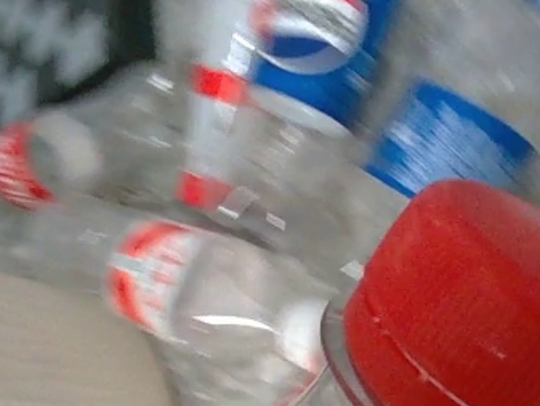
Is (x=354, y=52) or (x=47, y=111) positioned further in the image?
(x=47, y=111)

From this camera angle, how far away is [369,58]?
30.3cm

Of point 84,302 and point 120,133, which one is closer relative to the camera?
point 84,302

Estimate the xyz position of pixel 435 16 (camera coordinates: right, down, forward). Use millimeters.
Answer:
(82, -91, 322)

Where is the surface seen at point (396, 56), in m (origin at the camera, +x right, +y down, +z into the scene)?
(0.064, -0.074, 0.330)

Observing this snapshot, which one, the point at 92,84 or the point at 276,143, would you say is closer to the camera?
the point at 276,143

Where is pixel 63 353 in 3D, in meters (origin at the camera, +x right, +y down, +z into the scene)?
(-0.101, 0.073, 0.297)

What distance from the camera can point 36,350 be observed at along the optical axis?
0.285 m

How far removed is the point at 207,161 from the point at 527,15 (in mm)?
174

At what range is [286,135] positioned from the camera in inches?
13.67

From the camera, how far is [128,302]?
0.311 meters

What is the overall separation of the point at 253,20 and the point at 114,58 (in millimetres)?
132

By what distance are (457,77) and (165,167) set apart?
0.196 metres

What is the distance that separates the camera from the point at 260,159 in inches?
14.14

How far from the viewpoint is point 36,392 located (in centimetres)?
28.1

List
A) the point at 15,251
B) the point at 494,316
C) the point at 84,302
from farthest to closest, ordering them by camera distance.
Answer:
the point at 15,251 → the point at 84,302 → the point at 494,316

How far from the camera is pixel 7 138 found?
430 mm

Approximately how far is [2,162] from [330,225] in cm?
24.2

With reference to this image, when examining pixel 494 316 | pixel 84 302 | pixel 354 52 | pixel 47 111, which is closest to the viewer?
pixel 494 316

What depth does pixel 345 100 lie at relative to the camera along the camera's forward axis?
30.0cm

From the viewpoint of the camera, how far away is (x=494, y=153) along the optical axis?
23.4 centimetres

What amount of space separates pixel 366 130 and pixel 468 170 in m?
0.101

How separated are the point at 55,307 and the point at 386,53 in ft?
0.694
